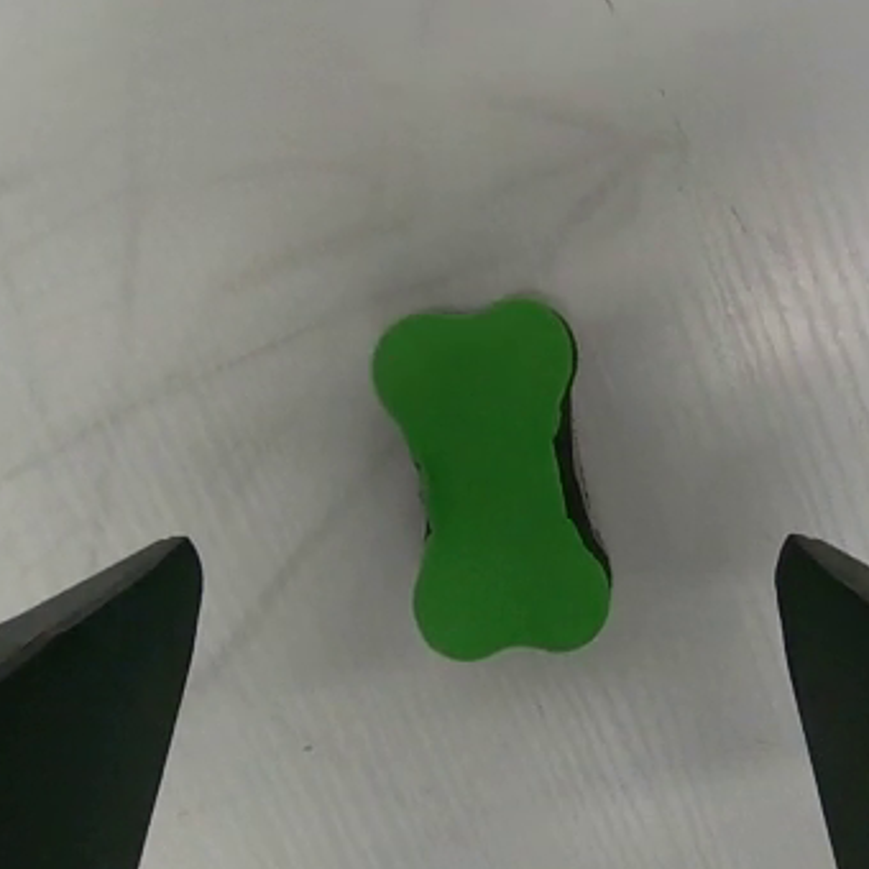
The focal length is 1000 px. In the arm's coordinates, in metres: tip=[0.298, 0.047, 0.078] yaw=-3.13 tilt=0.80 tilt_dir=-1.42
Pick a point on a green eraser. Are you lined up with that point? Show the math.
Green eraser: pixel (471, 384)
Going straight down, the gripper lands at: (527, 512)
Offset right in the picture ≈ -0.012 m
Offset up in the picture ≈ 0.026 m
Picture right, in the arm's axes = (cos(yaw), sin(yaw)) = (cos(-3.13), sin(-3.13)) = (-1.000, -0.012)
Picture up, in the arm's axes = (-sin(yaw), cos(yaw)) = (0.012, -1.000)
Move = offset right × picture right + offset up × picture up = -0.012 × (-1.000, -0.012) + 0.026 × (0.012, -1.000) = (0.012, -0.026) m
Goal = tip + move = (0.298, 0.047) + (0.012, -0.026) = (0.310, 0.021) m
Length of the move = √(0.012² + (-0.026)²) = 0.029 m
Lined up (within 0.02 m)? 0.029 ≥ 0.02, so no
